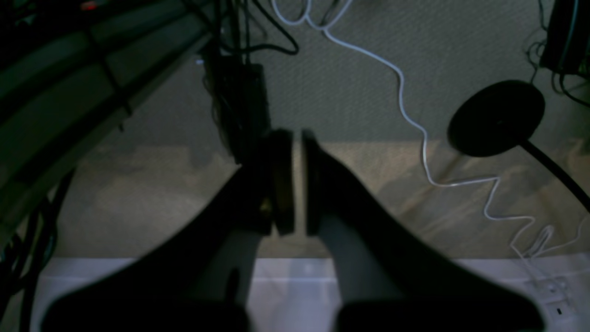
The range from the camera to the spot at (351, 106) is 61.5 cm.
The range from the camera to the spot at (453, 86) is 58.9 cm.
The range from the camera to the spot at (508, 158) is 71.9 cm.
